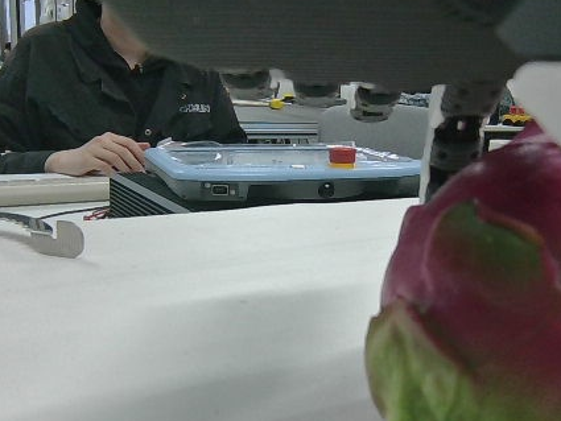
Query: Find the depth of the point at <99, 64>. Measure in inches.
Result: 49.8 inches
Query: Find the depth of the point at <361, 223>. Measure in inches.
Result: 18.7 inches
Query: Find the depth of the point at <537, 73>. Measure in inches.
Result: 3.3 inches
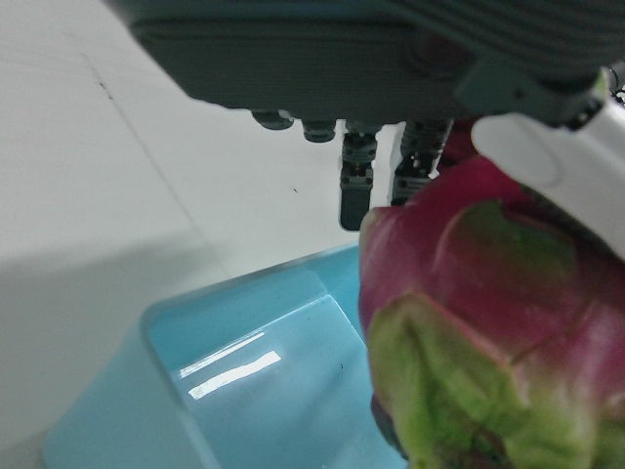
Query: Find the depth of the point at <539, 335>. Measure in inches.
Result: 3.5 inches
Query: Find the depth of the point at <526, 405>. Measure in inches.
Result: 3.4 inches
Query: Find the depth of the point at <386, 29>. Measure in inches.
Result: 3.1 inches
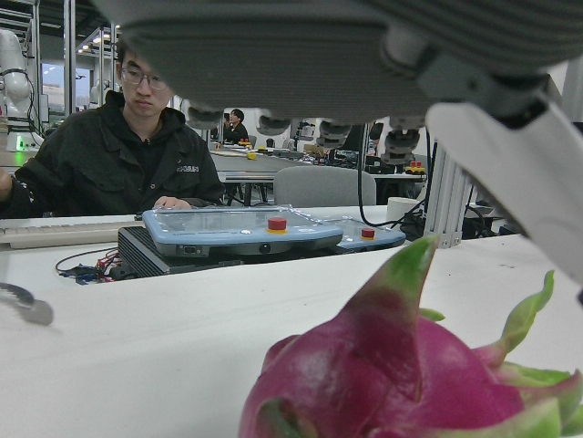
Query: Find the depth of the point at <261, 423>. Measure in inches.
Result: 5.3 inches
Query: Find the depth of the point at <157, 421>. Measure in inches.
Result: 9.7 inches
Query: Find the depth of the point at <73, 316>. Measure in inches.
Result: 14.3 inches
